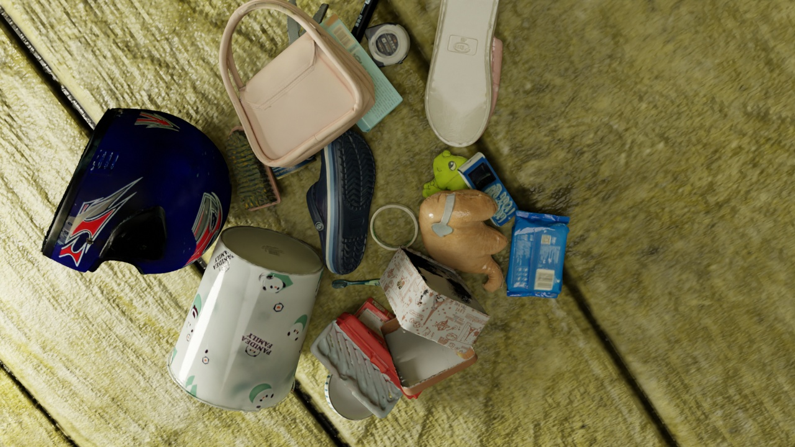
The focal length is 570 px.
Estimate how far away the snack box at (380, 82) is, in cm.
89.6
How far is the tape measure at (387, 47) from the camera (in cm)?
90.0
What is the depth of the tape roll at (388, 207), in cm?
100.8
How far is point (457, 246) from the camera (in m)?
0.919
